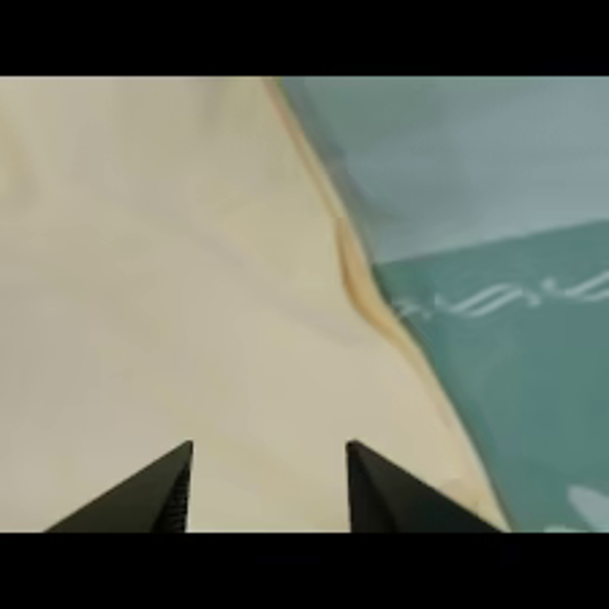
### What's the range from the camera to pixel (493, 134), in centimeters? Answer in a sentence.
Measured from the camera, pixel (493, 134) is 18.9 centimeters away.

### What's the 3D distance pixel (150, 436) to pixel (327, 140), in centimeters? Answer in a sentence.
The Euclidean distance from pixel (150, 436) to pixel (327, 140) measures 20.6 centimeters.

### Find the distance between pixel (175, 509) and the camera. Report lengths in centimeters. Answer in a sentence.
In camera coordinates, pixel (175, 509) has a depth of 16.9 centimeters.

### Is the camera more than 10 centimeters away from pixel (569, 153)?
yep

